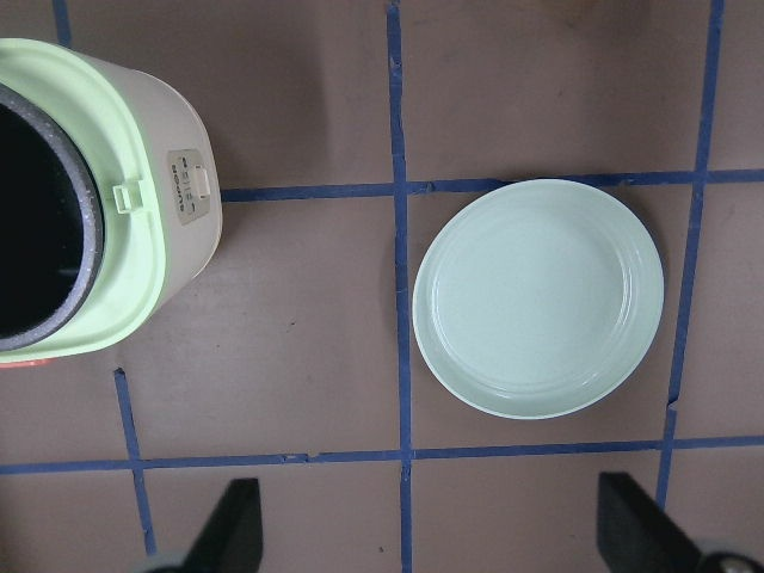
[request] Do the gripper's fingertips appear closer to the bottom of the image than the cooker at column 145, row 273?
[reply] Yes.
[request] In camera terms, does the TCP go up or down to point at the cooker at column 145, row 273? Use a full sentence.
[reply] In image space, the end effector points at the cooker at column 145, row 273 after moving up.
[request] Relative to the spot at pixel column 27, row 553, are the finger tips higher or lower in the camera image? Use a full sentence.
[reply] In the camera image, the finger tips appear higher than the spot at pixel column 27, row 553.
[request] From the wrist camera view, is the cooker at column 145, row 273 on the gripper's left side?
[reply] Yes.
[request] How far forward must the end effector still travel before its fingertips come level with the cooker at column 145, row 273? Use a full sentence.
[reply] Ignoring sideways offset, the cooker at column 145, row 273 is ahead of the fingertips along the approach axis by 136 mm.
